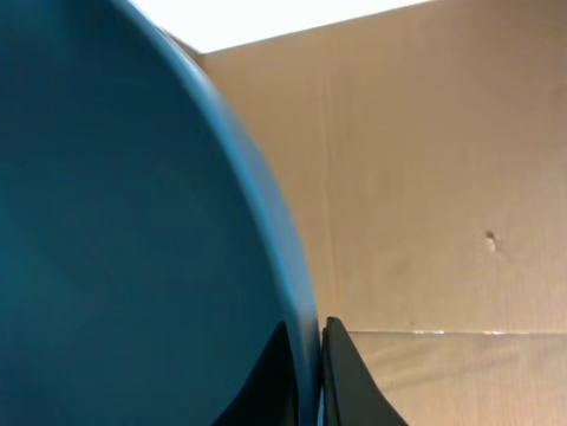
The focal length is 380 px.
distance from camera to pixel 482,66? Roughly 432 mm from the viewpoint.
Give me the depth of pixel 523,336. Maybe 432 mm.
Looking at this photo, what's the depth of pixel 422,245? It's roughly 466 mm from the lens.
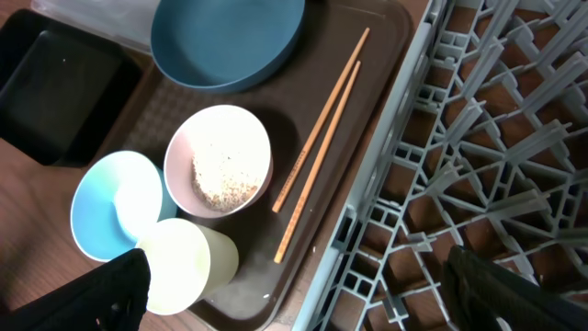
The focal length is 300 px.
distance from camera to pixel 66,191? Roughly 408 mm from the viewpoint.
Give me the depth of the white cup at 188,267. Maybe 245 mm.
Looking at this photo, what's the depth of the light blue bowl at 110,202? It's roughly 369 mm from the lens.
